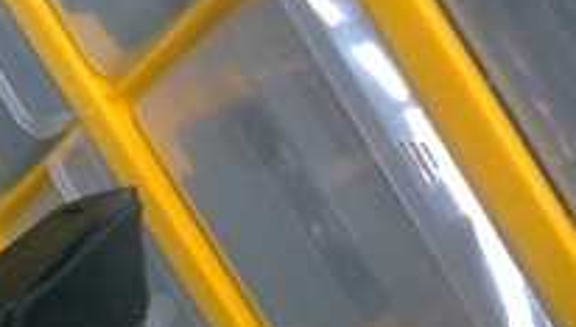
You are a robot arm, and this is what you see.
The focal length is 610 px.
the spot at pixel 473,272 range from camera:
12.9cm
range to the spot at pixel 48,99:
18.9cm
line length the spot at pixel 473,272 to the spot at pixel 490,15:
5.5cm
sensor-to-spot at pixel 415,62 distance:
12.8cm
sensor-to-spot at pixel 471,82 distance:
12.4cm
